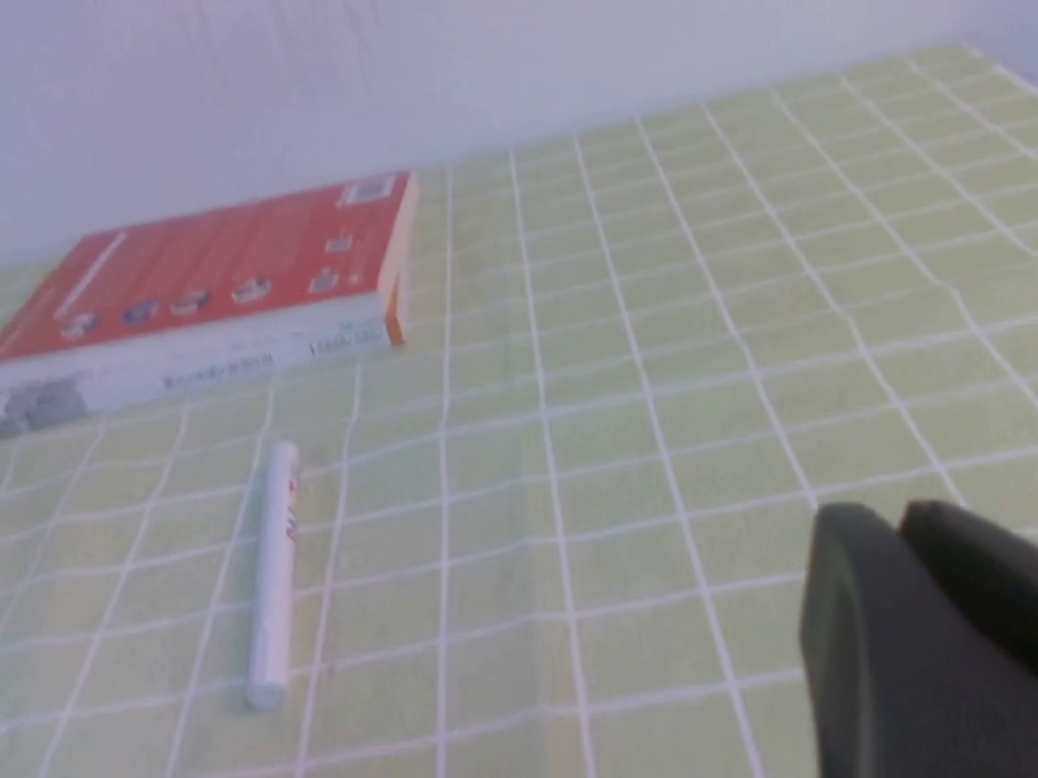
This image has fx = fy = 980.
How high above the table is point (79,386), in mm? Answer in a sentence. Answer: It's 15 millimetres up.
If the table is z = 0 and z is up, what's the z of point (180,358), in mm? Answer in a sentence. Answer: Its height is 19 millimetres.
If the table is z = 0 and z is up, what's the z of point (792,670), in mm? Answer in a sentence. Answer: Its height is 0 millimetres.
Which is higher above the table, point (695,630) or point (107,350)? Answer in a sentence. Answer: It's point (107,350).
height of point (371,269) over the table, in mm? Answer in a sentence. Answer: It's 34 millimetres up.
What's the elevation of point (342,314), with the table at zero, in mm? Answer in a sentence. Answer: Its height is 25 millimetres.
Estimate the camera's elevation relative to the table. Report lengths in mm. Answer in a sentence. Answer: The camera is at 258 millimetres.
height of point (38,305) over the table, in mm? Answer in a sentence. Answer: It's 33 millimetres up.
